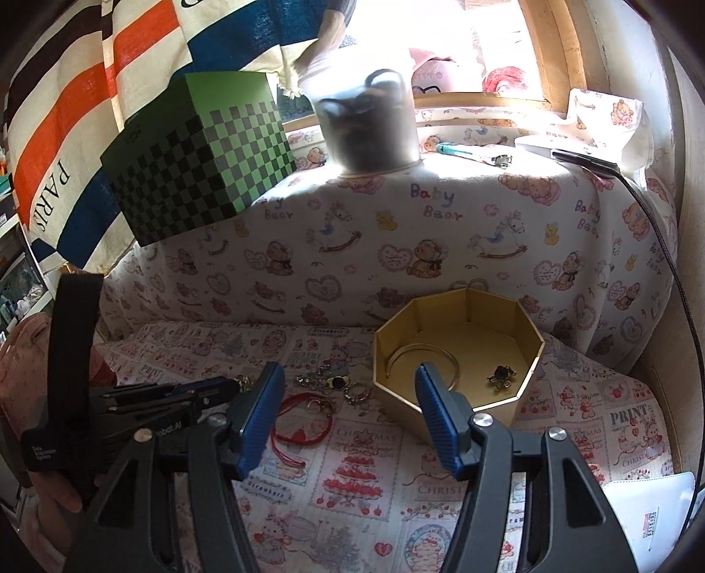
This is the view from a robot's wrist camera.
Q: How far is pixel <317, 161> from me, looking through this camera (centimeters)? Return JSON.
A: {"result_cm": 28.0}
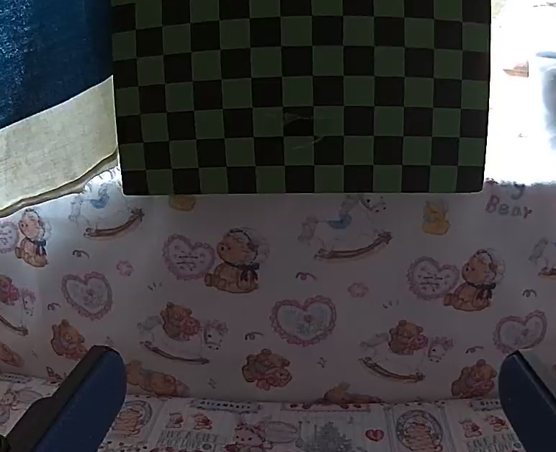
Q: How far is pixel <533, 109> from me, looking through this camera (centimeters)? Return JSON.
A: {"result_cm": 24.7}
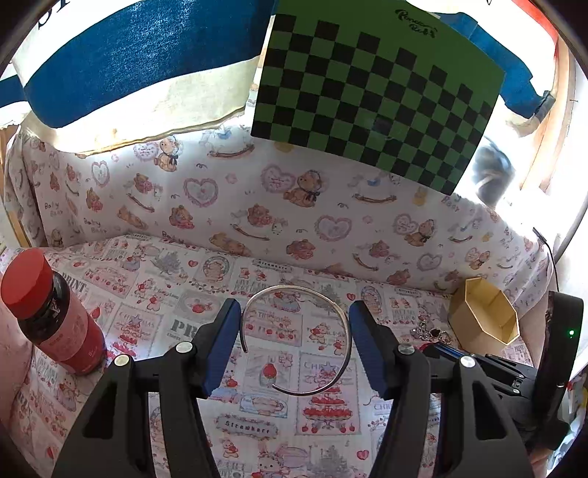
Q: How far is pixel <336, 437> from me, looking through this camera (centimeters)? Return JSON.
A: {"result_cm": 12.4}
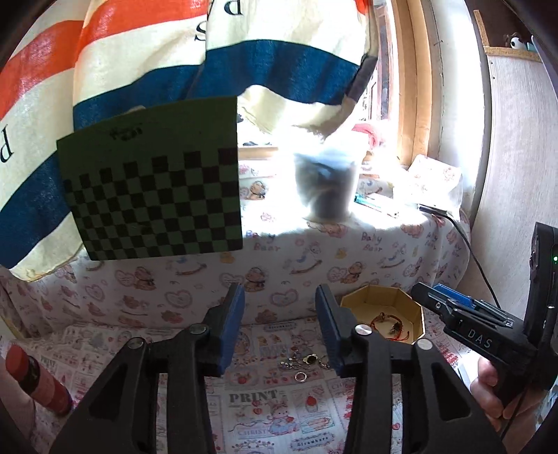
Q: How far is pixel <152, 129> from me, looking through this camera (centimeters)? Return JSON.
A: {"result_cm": 12.3}
